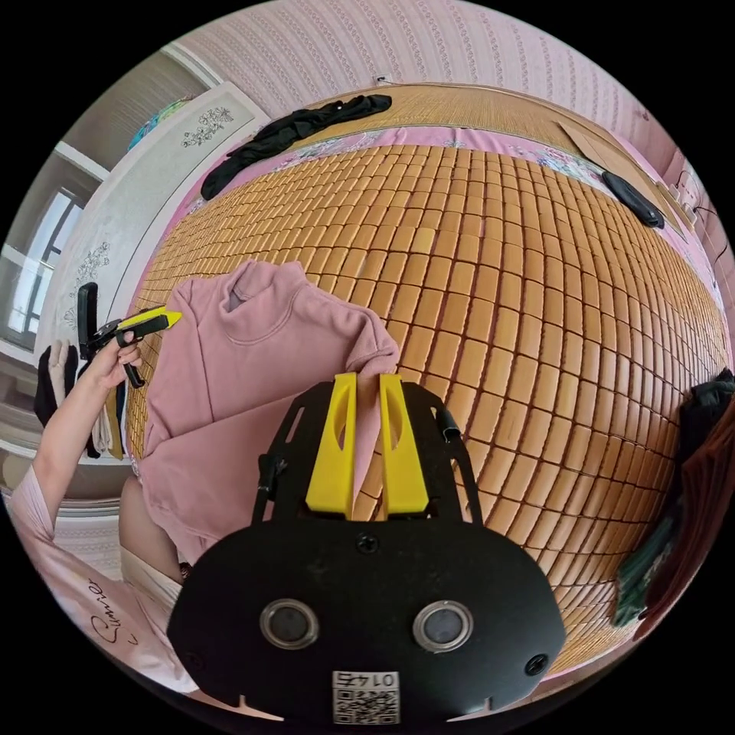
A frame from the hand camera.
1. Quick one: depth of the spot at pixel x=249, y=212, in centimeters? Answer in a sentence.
The range from the camera to the spot at pixel x=249, y=212 is 33.6 cm.
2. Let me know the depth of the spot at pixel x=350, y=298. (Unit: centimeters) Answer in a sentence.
Seen from the camera, the spot at pixel x=350, y=298 lies at a depth of 21.3 cm.
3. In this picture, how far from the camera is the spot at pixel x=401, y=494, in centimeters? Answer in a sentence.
The spot at pixel x=401, y=494 is at a depth of 6.1 cm.
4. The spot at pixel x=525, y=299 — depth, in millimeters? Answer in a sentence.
In this image, the depth of the spot at pixel x=525, y=299 is roughly 160 mm.
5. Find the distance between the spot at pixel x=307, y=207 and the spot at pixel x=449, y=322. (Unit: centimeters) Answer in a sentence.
The vector from the spot at pixel x=307, y=207 to the spot at pixel x=449, y=322 has a length of 29.0 cm.
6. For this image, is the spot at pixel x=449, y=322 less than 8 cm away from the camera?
No.
